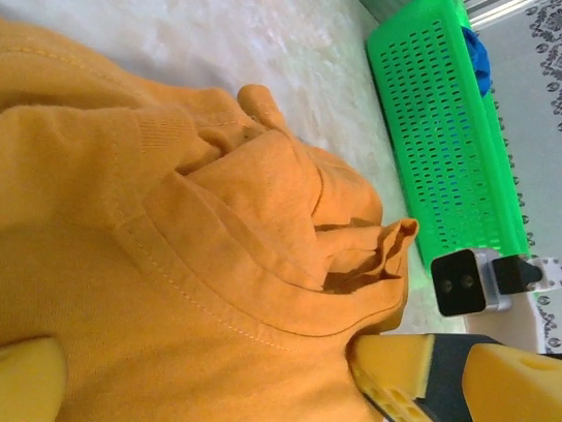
### Which is at less depth: the spot at (277, 179) or the spot at (273, 34)? Tell me briefly.
That's the spot at (277, 179).

### The spot at (312, 238) and the spot at (337, 18): which of them is farther from the lens? Tell me briefly.
The spot at (337, 18) is farther.

### Estimate the real-world distance between the spot at (312, 238) and the spot at (195, 160). Tell me briefly.
Roughly 0.057 m in a straight line.

### Would you say the spot at (195, 160) is behind the spot at (324, 22), depth-wise, from the camera's view? (Y/N)
N

